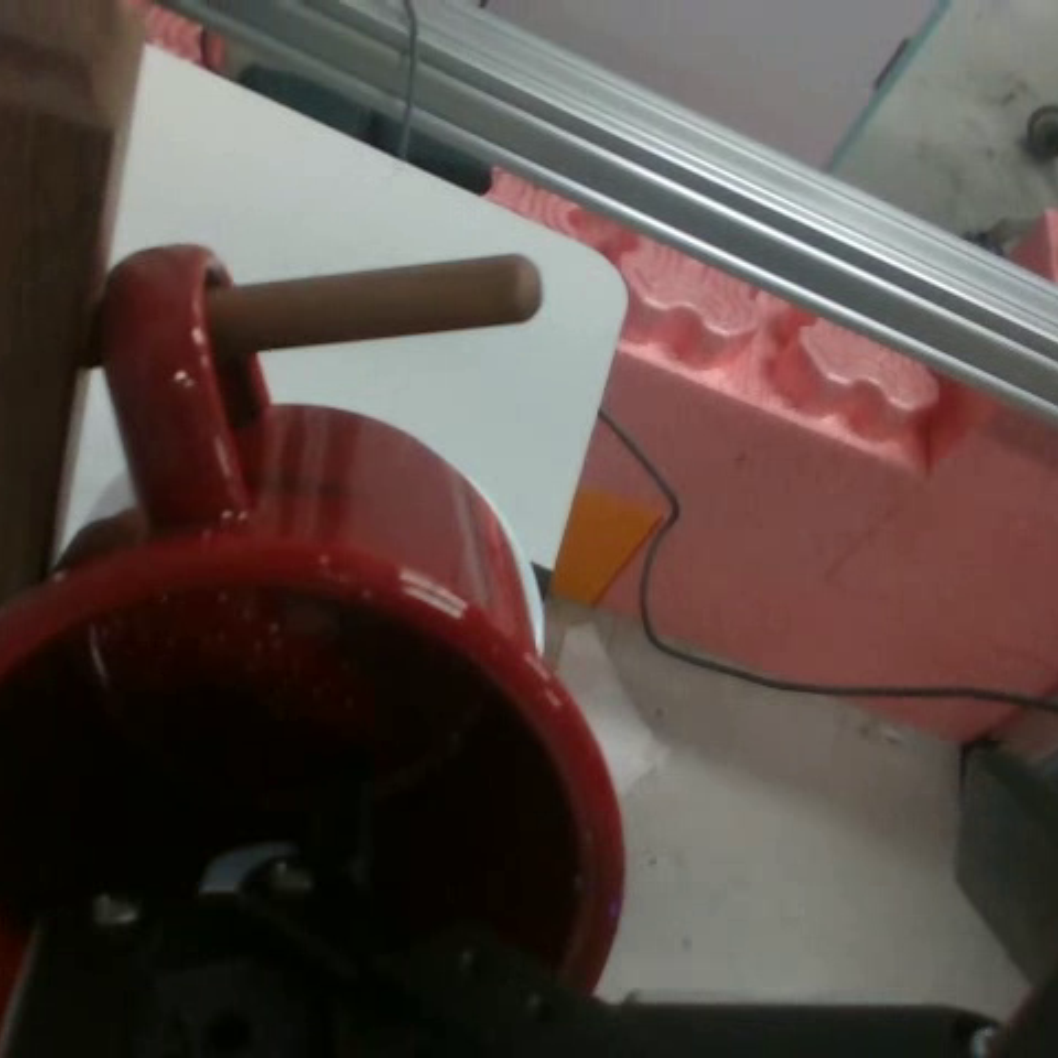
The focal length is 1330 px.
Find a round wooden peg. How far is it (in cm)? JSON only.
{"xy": [380, 305], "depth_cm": 18.0}
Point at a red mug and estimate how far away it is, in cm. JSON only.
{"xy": [247, 748], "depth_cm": 26.3}
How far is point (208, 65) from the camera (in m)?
0.920
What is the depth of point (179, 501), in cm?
17.6
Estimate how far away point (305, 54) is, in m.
0.839
